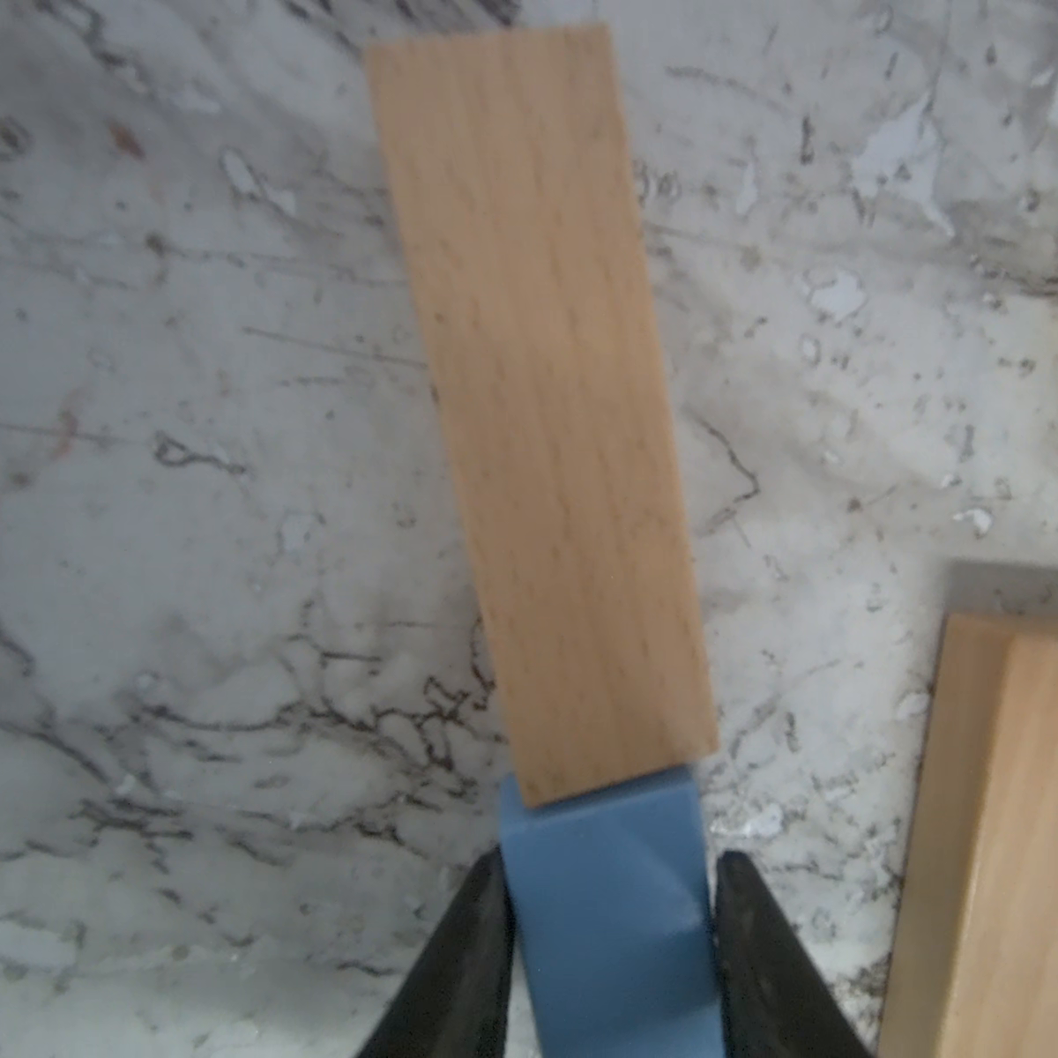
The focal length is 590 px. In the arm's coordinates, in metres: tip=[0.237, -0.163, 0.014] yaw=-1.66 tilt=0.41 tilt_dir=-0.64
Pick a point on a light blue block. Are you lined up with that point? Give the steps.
Light blue block: pixel (598, 962)
Going straight down, the gripper lands at: (601, 875)
Offset right in the image ≈ -0.003 m
Offset up in the image ≈ -0.003 m
Image right, in the arm's axes = (cos(yaw), sin(yaw)) = (cos(-1.66), sin(-1.66)) = (-0.089, -0.996)
Image up, in the arm's axes = (-sin(yaw), cos(yaw)) = (0.996, -0.089)
Move = offset right × image right + offset up × image up = -0.003 × (-0.089, -0.996) + (-0.003) × (0.996, -0.089) = (-0.003, 0.003) m
Target = tip + move = (0.237, -0.163) + (-0.003, 0.003) = (0.234, -0.160) m
Distance to move = √((-0.003)² + 0.003²) = 0.004 m
Lined up (within 0.02 m)? 0.004 < 0.02, so yes
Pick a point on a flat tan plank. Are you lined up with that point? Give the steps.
Flat tan plank: pixel (542, 413)
Going straight down, the gripper lands at: (601, 875)
Offset right in the image ≈ -0.009 m
Offset up in the image ≈ 0.067 m
Image right, in the arm's axes = (cos(yaw), sin(yaw)) = (cos(-1.66), sin(-1.66)) = (-0.089, -0.996)
Image up, in the arm's axes = (-sin(yaw), cos(yaw)) = (0.996, -0.089)
Move = offset right × image right + offset up × image up = -0.009 × (-0.089, -0.996) + 0.067 × (0.996, -0.089) = (0.068, 0.003) m
Target = tip + move = (0.237, -0.163) + (0.068, 0.003) = (0.305, -0.160) m
Distance to move = √(0.068² + 0.003²) = 0.068 m
Lined up (within 0.02 m)? 0.068 ≥ 0.02, so no
